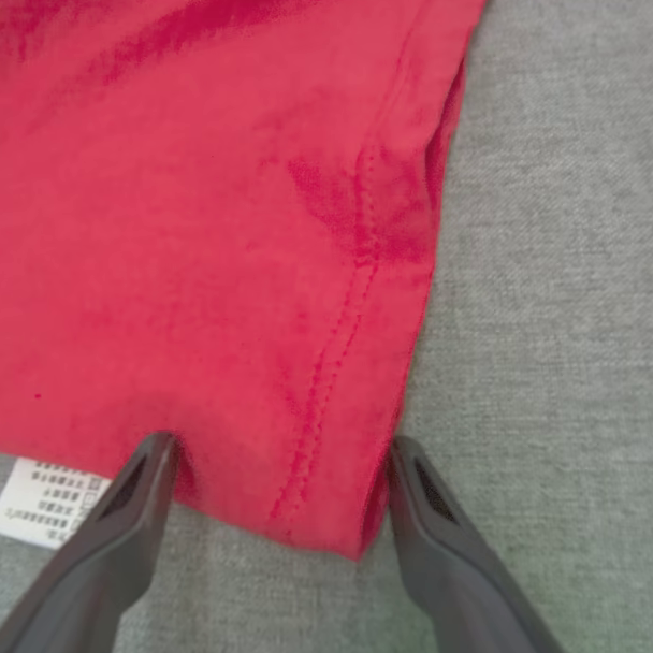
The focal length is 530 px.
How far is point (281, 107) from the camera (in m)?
0.127
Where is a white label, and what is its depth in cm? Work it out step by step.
Pixel: (40, 502)
Edges: (34, 546), (59, 466)
Size in the image = √((59 - 34)² + (546 - 466)²) = 84 px
Physical size ≈ 1.7 cm
Depth = focal length · physical size / size in the image = 530 · 1.7 / 84 = 10.7 cm
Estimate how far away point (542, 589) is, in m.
0.087
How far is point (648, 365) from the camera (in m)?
0.093
